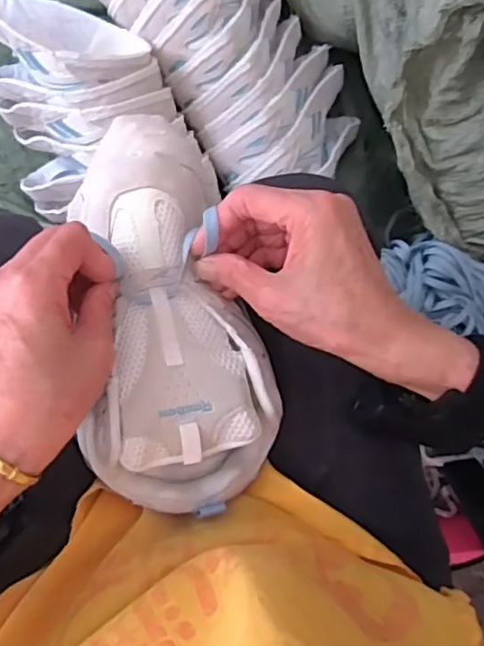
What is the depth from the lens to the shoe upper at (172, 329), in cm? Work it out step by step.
Edge pixels: (162, 116), (179, 514)
Real size across the view ≈ 25.2 cm
Apparent size = √((179 - 162)² + (514 - 116)²) = 398 px
Focal length ≈ 610 px
Depth = focal length · real size / apparent size = 610 · 25.2 / 398 = 38.6 cm
